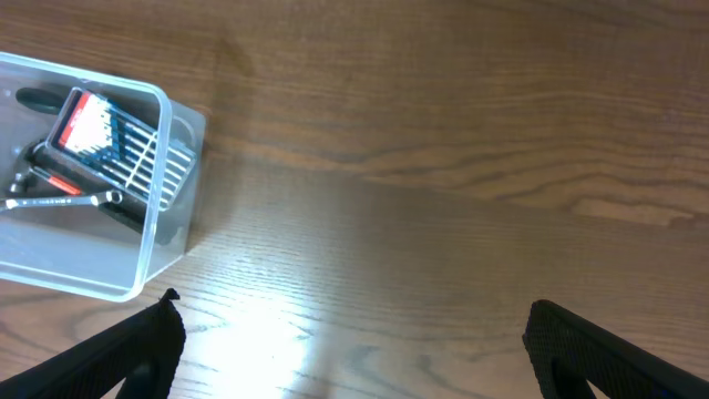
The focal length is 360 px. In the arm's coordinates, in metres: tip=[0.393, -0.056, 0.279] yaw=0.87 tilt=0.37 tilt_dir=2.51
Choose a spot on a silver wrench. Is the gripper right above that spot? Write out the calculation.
Silver wrench: at (109, 197)
Spot straight below the gripper: (360, 215)
Error right in the image ≈ -0.267 m
Error up in the image ≈ 0.017 m
Image right, in the arm's axes = (cos(yaw), sin(yaw)) = (cos(0.87), sin(0.87)) = (0.645, 0.764)
Image up, in the arm's axes = (-sin(yaw), cos(yaw)) = (-0.764, 0.645)
Move = error right * image right + error up * image up = -0.267 * (0.645, 0.764) + 0.017 * (-0.764, 0.645) = (-0.185, -0.193) m
New position = tip + move = (0.393, -0.056) + (-0.185, -0.193) = (0.208, -0.249) m
Distance to move = sqrt((-0.185)^2 + (-0.193)^2) = 0.267 m
Lined up (within 0.02 m)? 0.267 >= 0.02, so no
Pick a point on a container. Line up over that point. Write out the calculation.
Container: at (72, 251)
Spot straight below the gripper: (360, 215)
Error right in the image ≈ -0.325 m
Error up in the image ≈ -0.045 m
Image right, in the arm's axes = (cos(yaw), sin(yaw)) = (cos(0.87), sin(0.87)) = (0.645, 0.764)
Image up, in the arm's axes = (-sin(yaw), cos(yaw)) = (-0.764, 0.645)
Move = error right * image right + error up * image up = -0.325 * (0.645, 0.764) + (-0.045) * (-0.764, 0.645) = (-0.175, -0.277) m
New position = tip + move = (0.393, -0.056) + (-0.175, -0.277) = (0.218, -0.333) m
Distance to move = sqrt((-0.175)^2 + (-0.277)^2) = 0.328 m
Already lined up (within 0.02 m)? 0.328 >= 0.02, so no
